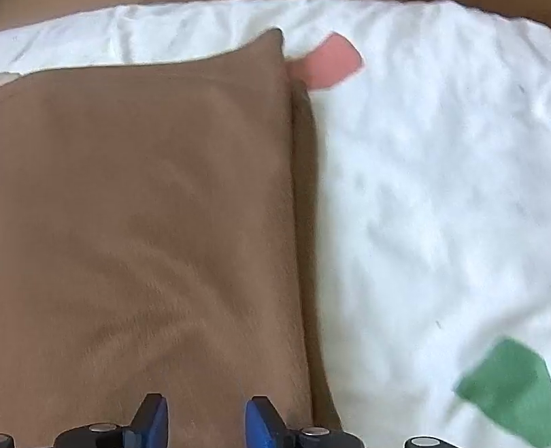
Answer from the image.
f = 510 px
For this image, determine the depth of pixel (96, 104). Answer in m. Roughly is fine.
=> 0.33 m
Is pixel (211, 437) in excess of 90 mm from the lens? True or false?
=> true
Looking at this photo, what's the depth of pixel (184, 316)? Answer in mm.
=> 227 mm
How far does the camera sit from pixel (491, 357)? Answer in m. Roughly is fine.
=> 0.20 m
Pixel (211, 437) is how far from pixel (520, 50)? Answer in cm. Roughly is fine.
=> 31 cm
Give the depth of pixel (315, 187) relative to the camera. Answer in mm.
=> 276 mm
